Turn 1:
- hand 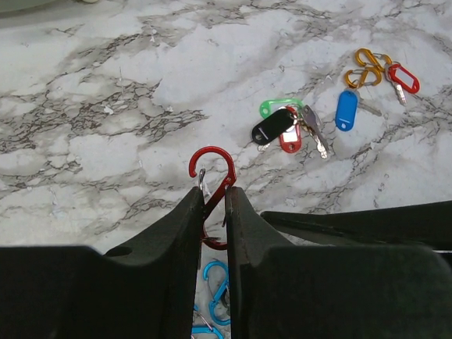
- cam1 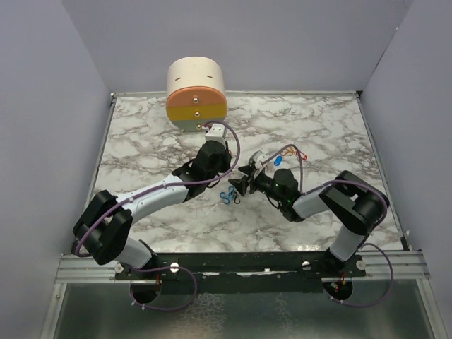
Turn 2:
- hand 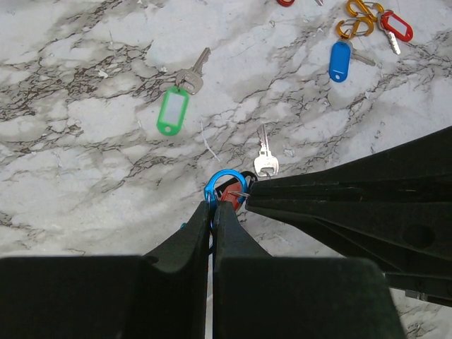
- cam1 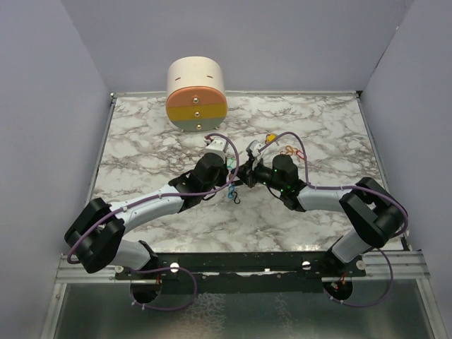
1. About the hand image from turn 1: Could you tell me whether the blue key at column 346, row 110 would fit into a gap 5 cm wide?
yes
